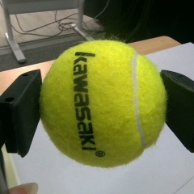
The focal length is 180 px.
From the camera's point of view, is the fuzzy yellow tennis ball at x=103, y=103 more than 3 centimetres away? yes
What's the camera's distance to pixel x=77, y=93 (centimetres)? about 6.4 centimetres
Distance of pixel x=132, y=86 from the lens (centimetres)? about 6.5 centimetres
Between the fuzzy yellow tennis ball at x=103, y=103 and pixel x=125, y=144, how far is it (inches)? about 0.7 inches
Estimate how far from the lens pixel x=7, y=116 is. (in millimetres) about 69 millimetres
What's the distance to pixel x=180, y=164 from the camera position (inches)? about 11.6 inches
